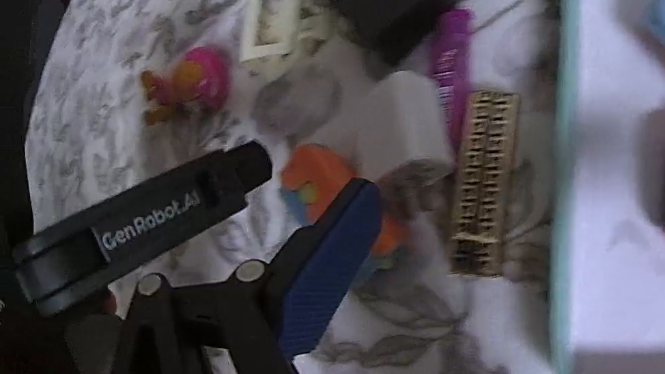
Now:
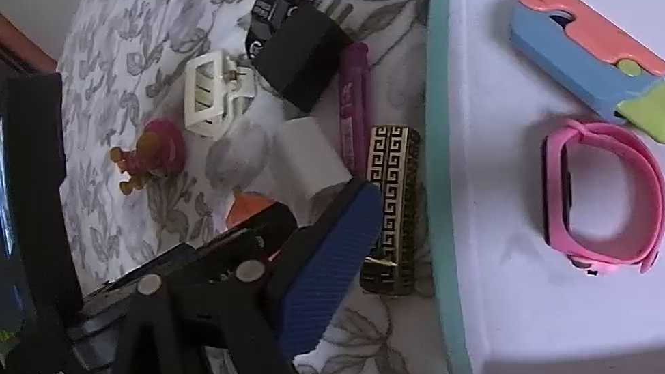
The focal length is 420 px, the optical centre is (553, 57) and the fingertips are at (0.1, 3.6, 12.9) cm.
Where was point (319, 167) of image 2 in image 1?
[422, 124]
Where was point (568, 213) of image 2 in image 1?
out of view
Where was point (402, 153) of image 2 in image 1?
[509, 122]
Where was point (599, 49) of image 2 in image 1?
out of view
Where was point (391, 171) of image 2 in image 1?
[493, 140]
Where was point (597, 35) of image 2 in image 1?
out of view
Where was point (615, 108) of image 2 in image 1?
out of view
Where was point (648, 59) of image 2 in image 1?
out of view
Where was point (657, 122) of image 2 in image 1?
out of view
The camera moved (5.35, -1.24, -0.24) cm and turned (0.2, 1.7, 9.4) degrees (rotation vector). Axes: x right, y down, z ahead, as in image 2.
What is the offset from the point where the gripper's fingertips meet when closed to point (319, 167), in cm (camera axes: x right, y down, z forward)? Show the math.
Same point in image 1: (422, 124)
Lens distortion: too large to triangulate
Estimated depth ≈ 16.3 cm
Right of the camera ≈ -10.5 cm
Down from the camera ≈ 4.9 cm
From the fingertips = (right, down, depth) − fingertips = (-10.5, 4.9, 16.3) − (0.1, 3.6, 12.9) = (-10.6, 1.3, 3.4) cm
Would closing now pinch that exact spot? no
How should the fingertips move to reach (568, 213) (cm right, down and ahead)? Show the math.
Same point in image 1: out of view, so can't triangulate
Estimated depth ≈ 15.6 cm
Right of the camera ≈ 0.6 cm
Down from the camera ≈ 6.1 cm
From the fingertips = (right, down, depth) − fingertips = (0.6, 6.1, 15.6) − (0.1, 3.6, 12.9) = (0.5, 2.5, 2.7) cm
Would closing now pinch that exact spot? no
